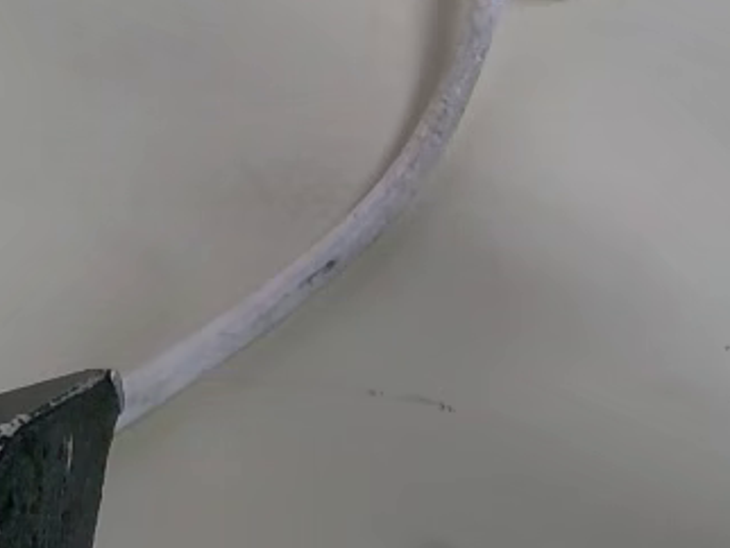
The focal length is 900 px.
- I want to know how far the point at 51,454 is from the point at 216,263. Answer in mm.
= 59
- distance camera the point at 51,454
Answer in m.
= 0.078
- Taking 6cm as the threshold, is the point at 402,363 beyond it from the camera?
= Yes.
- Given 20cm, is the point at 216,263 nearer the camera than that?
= Yes.
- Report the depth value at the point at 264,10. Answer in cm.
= 16.1
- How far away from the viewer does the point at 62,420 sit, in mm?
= 81
